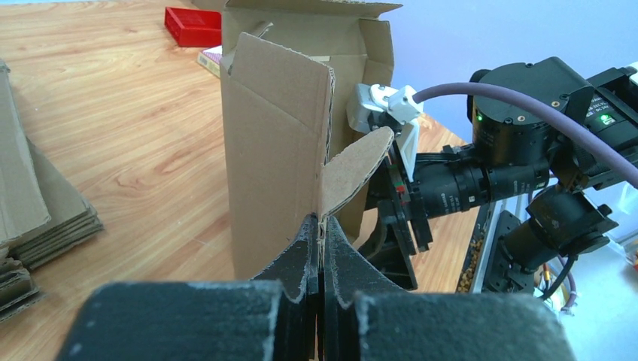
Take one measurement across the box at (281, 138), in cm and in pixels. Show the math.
True size ≈ 9.4 cm
Edge pixels: (225, 136), (387, 143)
Size in pixels = √((387 − 225)² + (143 − 136)²) = 162 px
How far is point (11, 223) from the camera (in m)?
0.203
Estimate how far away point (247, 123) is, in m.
0.171
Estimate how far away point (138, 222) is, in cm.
31.3
